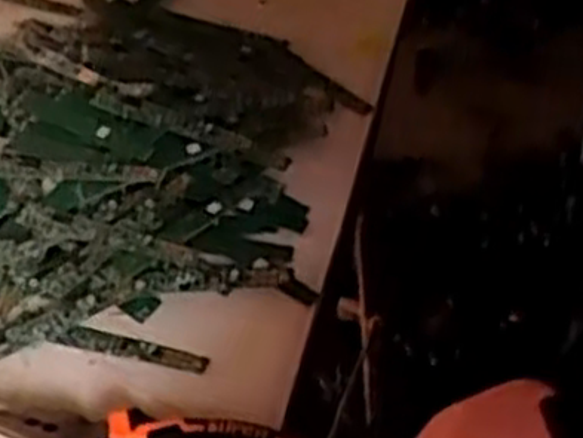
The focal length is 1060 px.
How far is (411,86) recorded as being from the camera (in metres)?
1.17

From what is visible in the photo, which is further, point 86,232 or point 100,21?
point 100,21

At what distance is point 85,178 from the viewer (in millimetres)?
544

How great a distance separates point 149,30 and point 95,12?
0.185 feet

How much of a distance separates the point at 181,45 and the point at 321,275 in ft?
0.64

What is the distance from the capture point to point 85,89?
1.960 ft

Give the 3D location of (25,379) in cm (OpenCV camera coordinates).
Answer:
(-12.2, 7.4, 48.0)

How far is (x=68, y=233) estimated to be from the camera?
52.3 cm

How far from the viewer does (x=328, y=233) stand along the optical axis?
53.6 centimetres

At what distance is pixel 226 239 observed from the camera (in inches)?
20.89

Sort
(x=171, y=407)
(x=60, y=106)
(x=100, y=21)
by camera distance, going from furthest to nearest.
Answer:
(x=100, y=21) → (x=60, y=106) → (x=171, y=407)

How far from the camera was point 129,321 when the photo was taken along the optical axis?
1.632ft

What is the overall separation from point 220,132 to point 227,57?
84mm

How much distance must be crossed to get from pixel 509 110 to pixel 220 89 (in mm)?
610

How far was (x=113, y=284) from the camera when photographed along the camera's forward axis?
0.51m

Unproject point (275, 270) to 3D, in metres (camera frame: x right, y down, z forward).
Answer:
(-0.008, 0.025, 0.506)

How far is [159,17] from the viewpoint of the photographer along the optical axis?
0.67 metres

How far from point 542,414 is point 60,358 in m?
0.25

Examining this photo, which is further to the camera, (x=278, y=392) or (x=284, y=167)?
(x=284, y=167)

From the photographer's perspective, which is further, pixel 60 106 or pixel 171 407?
pixel 60 106

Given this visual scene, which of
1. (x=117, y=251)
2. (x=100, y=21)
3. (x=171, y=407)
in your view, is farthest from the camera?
(x=100, y=21)

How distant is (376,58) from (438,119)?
1.778ft

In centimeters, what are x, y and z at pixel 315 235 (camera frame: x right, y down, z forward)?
(1.2, 0.8, 53.3)
